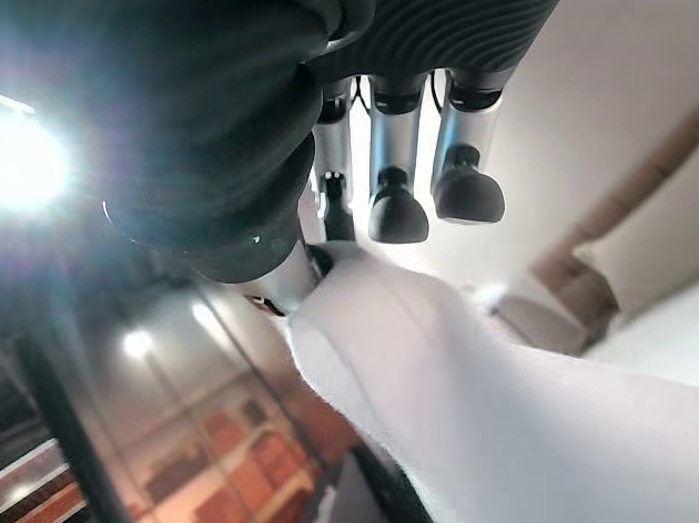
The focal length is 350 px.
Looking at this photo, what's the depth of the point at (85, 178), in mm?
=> That's 51 millimeters.
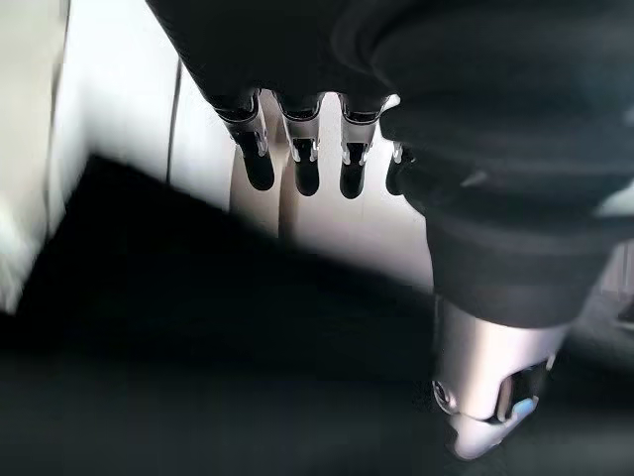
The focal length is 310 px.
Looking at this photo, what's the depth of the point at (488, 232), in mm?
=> That's 51 millimeters.
